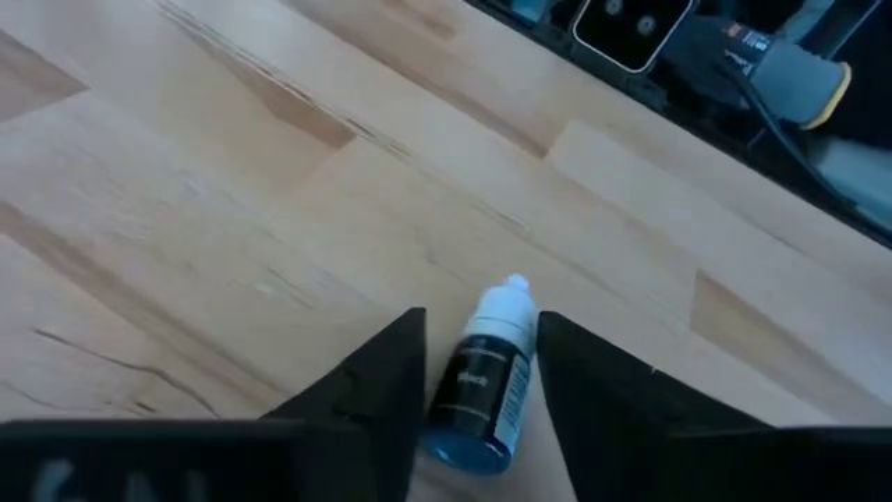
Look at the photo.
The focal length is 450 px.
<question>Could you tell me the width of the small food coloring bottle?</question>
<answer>~1.8 cm</answer>
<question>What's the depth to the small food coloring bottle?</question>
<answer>~8.9 cm</answer>
